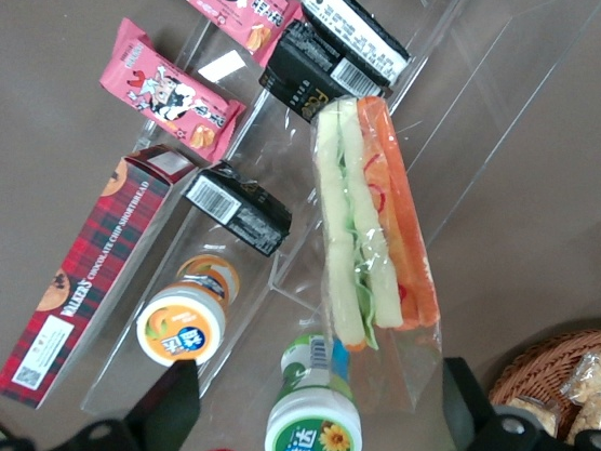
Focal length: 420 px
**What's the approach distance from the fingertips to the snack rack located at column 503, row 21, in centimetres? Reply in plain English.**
Counting only the direction the gripper points, the snack rack located at column 503, row 21 is ahead of the jaw tips by 26.7 cm.

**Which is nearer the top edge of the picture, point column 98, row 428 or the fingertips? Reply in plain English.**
The fingertips are closer to the top edge than point column 98, row 428.

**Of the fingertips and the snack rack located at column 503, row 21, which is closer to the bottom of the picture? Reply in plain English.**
The fingertips are nearer the bottom of the picture than the snack rack located at column 503, row 21.

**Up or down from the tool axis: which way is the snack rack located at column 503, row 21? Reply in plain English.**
To aim directly at the snack rack located at column 503, row 21, the end effector must shift, in its own frame, up.

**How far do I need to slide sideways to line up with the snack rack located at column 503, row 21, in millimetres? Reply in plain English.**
The horizontal offset in the image from the tool tip to the snack rack located at column 503, row 21 is 153 mm right.

